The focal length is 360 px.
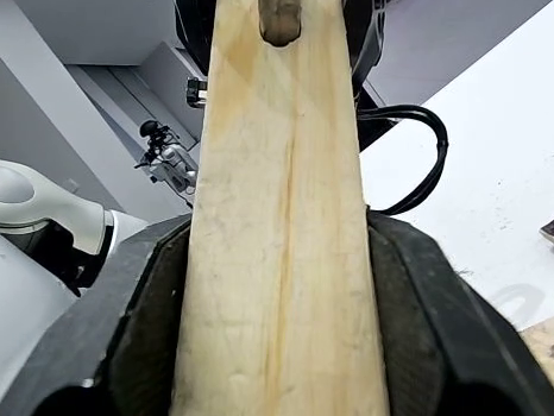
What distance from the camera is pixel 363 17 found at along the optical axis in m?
0.121

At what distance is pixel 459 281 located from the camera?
0.061 m

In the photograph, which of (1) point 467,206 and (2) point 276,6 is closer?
(2) point 276,6

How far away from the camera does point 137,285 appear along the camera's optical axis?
6.2 cm

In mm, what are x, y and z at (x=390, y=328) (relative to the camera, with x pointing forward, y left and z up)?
(68, -21, -23)

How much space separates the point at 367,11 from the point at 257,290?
10.2 centimetres

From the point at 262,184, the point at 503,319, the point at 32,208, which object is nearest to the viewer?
the point at 503,319

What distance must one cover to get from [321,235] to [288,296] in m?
0.015

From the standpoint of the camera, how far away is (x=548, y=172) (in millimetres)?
314

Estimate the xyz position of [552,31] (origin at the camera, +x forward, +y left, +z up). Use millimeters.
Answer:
(489, -382, 245)

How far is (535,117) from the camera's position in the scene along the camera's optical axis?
0.383 m

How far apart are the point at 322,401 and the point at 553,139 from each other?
0.386 m

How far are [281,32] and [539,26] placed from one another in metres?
0.621

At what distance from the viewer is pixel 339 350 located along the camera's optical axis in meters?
0.069

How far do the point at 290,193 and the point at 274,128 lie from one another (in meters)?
0.020

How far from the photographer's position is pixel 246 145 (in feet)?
0.304

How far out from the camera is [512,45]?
0.549 meters

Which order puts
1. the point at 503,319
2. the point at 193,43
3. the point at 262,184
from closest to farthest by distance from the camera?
the point at 503,319 → the point at 262,184 → the point at 193,43

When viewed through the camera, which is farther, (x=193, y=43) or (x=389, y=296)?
(x=193, y=43)

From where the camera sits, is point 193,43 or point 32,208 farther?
point 32,208

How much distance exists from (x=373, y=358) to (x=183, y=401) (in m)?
0.036

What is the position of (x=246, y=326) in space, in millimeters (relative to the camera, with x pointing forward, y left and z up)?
(72, 6, -23)

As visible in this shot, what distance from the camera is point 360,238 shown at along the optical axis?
0.079 m
